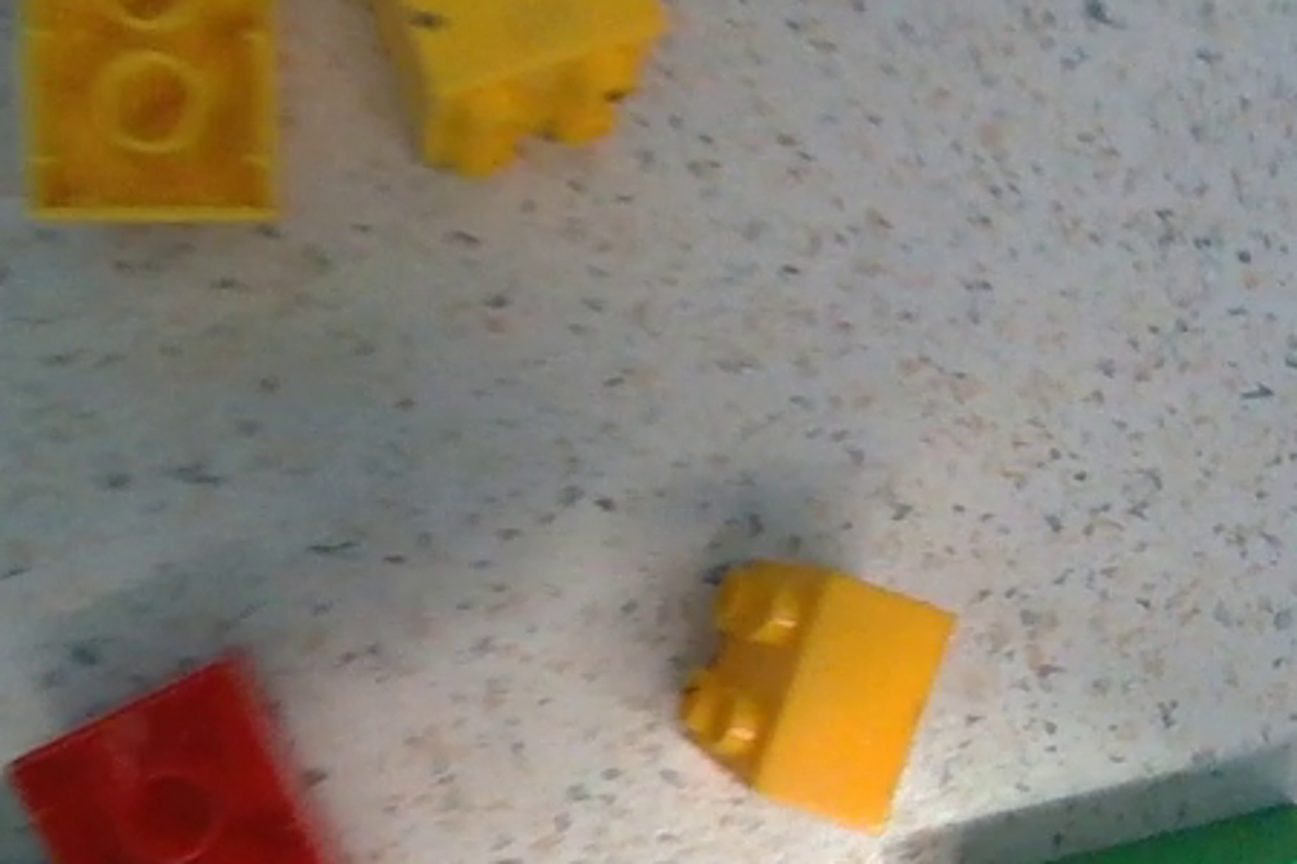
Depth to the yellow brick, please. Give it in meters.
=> about 0.148 meters
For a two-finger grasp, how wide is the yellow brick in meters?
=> about 0.031 meters
